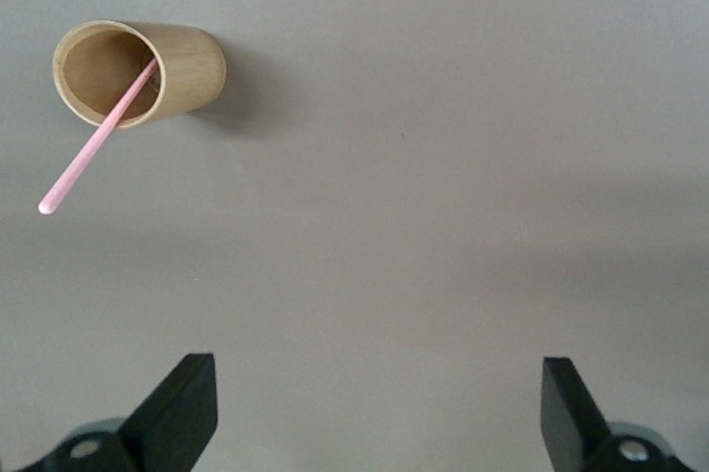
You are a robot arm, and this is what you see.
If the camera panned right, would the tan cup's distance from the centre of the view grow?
yes
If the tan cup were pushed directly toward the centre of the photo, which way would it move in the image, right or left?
right
